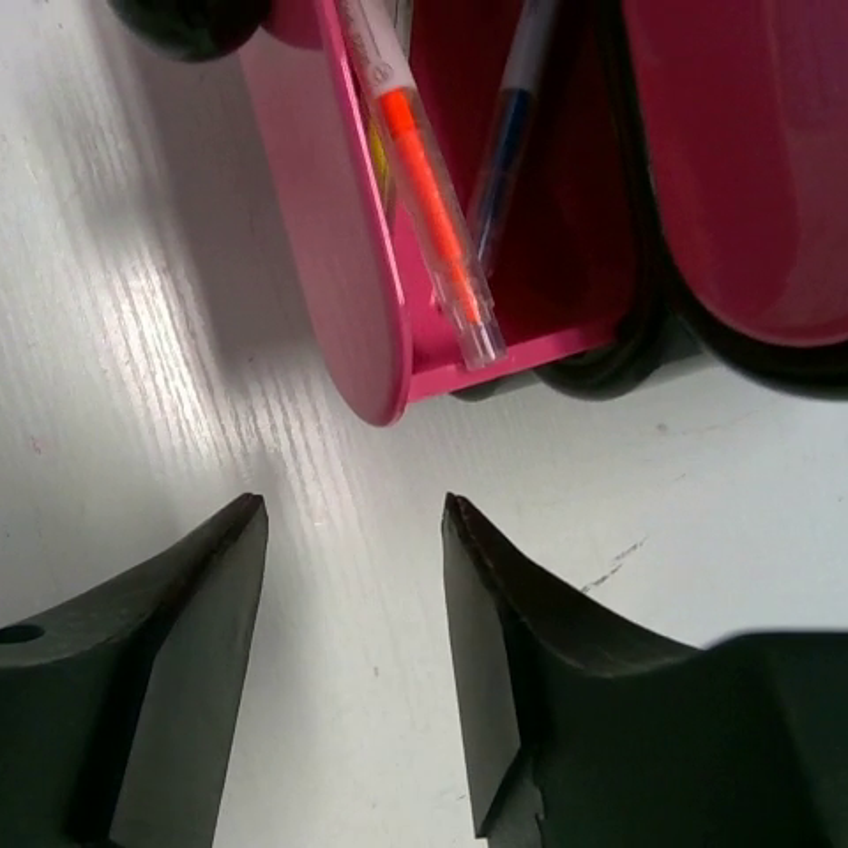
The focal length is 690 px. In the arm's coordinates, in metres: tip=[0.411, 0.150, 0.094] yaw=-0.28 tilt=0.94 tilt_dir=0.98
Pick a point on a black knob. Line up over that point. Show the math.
Black knob: at (191, 30)
Spot straight below the gripper: (268, 484)
Gap right in the picture ≈ -0.037 m
Gap up in the picture ≈ 0.087 m
Picture right, in the arm's axes = (cos(yaw), sin(yaw)) = (cos(-0.28), sin(-0.28)) = (0.961, -0.276)
Picture up, in the arm's axes = (-sin(yaw), cos(yaw)) = (0.276, 0.961)
Move = gap right * picture right + gap up * picture up = -0.037 * (0.961, -0.276) + 0.087 * (0.276, 0.961) = (-0.012, 0.094) m
Goal = tip + move = (0.411, 0.150) + (-0.012, 0.094) = (0.399, 0.244) m
Distance to move = sqrt((-0.012)^2 + 0.094^2) = 0.095 m
Already lined up (within 0.02 m)? 0.095 >= 0.02, so no
